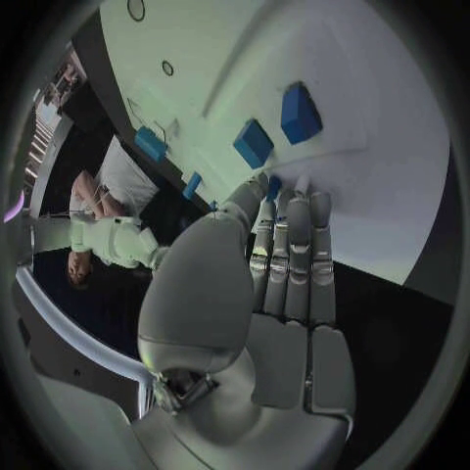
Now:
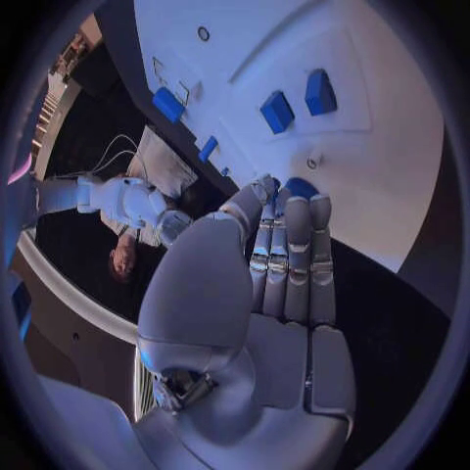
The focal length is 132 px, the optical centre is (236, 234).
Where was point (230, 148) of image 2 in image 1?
[215, 182]
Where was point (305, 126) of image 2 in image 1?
[286, 155]
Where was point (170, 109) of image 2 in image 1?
[152, 147]
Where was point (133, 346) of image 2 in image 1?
[136, 382]
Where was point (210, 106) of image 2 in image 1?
[188, 142]
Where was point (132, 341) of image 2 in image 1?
[135, 377]
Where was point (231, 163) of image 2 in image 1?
[218, 196]
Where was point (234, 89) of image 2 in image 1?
[208, 123]
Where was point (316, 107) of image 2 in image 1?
[296, 133]
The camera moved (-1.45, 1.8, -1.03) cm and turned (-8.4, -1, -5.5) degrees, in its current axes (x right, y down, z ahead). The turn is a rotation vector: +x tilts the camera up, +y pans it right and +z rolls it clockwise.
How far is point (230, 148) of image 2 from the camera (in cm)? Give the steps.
Match in image 1: (215, 182)
Lens distortion: too large to triangulate
Depth ~ 22.5 cm
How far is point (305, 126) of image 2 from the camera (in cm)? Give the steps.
Match in image 1: (286, 155)
Lens distortion: too large to triangulate
Depth ~ 9.0 cm
